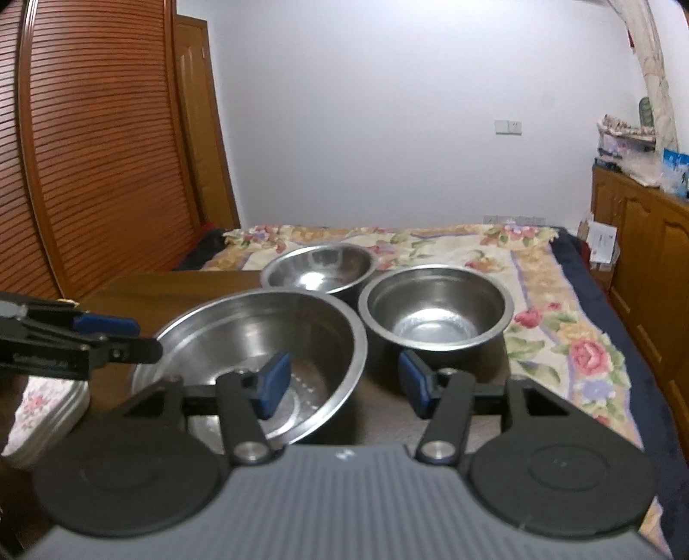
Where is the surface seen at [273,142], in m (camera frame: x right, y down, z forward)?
(-0.521, -0.996, 2.099)

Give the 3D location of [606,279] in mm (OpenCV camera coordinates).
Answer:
(1443, -10, 1330)

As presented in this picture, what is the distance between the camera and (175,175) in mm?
1171

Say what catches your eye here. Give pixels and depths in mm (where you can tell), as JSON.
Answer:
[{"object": "medium bowl", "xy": [319, 267], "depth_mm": 397}, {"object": "white floral dish", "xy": [43, 414]}]

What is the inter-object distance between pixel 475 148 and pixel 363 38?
100.1 cm

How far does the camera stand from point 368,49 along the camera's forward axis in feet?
5.300

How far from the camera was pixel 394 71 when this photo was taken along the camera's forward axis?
1.648 m

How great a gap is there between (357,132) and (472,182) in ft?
2.620

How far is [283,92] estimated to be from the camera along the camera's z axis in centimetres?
190.4

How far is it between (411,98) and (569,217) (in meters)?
1.277

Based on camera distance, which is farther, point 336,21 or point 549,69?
point 336,21

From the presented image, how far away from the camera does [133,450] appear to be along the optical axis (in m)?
0.047

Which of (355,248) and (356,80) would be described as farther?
(356,80)

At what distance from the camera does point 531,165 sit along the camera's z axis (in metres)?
1.648

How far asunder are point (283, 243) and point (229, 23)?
1.955 meters

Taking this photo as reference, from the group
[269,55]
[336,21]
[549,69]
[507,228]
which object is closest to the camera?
[507,228]

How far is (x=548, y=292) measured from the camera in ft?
2.551

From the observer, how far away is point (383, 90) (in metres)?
1.725
